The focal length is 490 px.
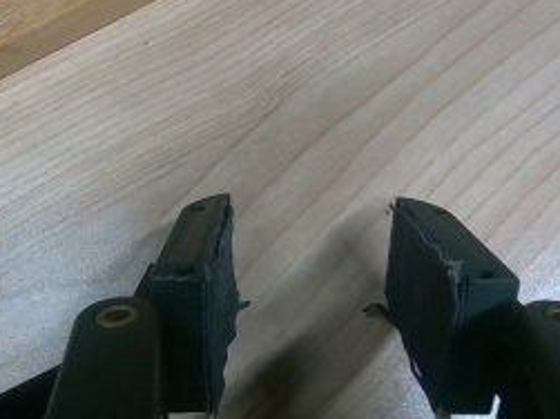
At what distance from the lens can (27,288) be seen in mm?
108

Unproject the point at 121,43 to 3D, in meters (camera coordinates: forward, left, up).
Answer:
(0.133, 0.044, 0.046)

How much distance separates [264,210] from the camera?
119 millimetres

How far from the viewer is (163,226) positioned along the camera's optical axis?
0.379ft

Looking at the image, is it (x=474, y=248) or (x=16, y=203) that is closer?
(x=474, y=248)

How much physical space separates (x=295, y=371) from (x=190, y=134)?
6.4 centimetres

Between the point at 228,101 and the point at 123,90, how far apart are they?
0.028 metres

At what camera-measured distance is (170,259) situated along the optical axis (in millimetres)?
75

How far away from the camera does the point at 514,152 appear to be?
0.128 meters

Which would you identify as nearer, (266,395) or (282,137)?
(266,395)

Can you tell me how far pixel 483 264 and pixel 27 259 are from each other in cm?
9.7

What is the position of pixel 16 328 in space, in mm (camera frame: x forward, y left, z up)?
(105, 59, -27)

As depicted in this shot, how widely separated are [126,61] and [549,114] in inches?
4.55

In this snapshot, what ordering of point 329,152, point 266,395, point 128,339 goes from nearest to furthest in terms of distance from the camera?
point 128,339 → point 266,395 → point 329,152

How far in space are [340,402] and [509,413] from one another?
0.042 metres

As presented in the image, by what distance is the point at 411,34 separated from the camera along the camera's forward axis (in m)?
0.140

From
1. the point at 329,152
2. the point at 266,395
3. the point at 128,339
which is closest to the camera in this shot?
the point at 128,339

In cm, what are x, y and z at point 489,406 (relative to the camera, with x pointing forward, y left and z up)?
(7.5, -3.3, -3.1)

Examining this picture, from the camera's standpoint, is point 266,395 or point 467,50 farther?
point 467,50

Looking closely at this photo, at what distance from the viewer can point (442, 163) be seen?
12.6cm

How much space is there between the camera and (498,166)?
0.126 meters

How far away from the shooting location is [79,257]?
0.112 m

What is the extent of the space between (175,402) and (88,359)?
0.019 m
